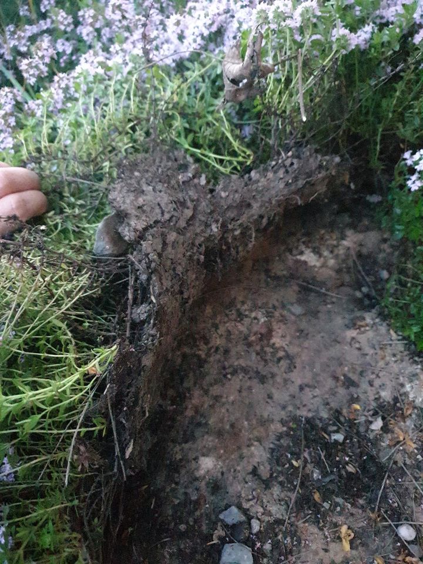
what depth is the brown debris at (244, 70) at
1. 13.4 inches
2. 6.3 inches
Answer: 1
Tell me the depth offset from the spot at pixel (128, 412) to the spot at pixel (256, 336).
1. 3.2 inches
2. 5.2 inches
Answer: 1
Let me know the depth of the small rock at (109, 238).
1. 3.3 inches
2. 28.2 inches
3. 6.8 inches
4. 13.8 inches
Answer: 4
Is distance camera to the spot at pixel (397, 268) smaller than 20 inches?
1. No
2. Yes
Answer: 2
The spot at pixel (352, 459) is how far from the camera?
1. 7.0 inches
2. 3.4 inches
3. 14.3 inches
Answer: 3
